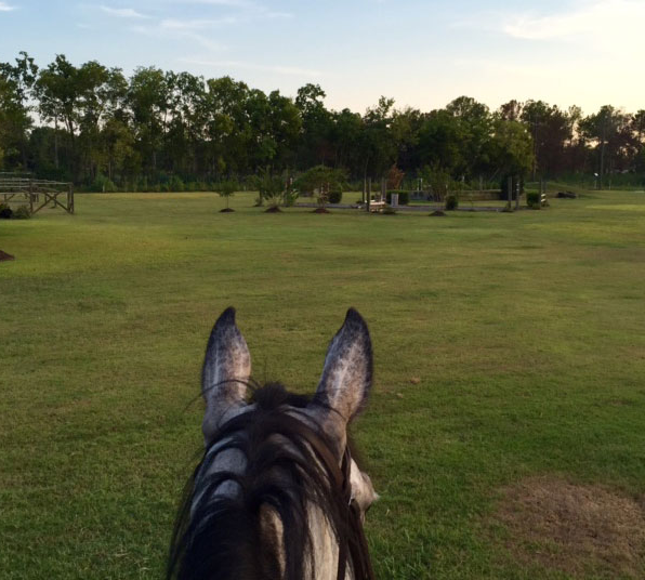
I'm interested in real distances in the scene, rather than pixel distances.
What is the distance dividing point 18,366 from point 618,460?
5.31 metres

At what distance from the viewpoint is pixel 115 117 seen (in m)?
67.9

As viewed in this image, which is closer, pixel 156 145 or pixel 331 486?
pixel 331 486

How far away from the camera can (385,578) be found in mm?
2954

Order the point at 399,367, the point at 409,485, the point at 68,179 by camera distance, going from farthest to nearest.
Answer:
the point at 68,179 > the point at 399,367 > the point at 409,485

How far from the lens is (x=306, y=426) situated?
1260 mm

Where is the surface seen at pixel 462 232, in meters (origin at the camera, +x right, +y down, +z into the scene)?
(4.62, -1.91, 20.24)

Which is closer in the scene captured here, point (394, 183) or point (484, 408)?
point (484, 408)

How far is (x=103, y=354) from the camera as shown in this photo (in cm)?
642

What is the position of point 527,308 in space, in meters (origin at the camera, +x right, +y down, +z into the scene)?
(2.89, 0.27, 8.67)

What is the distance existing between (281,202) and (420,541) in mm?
32213

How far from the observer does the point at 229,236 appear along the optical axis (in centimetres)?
1852

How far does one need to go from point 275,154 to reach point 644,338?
70.9 meters

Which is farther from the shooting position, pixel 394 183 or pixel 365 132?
pixel 365 132

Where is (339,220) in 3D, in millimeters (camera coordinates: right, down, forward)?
(693, -2891, 25330)

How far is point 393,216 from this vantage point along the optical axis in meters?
27.5

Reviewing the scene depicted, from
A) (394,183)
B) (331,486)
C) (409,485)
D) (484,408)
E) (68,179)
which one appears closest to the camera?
(331,486)

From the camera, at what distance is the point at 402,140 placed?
6665cm

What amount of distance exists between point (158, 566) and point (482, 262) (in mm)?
11209

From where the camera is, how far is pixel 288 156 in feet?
258

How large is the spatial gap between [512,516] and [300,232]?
1694cm

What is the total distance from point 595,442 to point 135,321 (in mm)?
5508

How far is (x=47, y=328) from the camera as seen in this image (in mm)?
7406
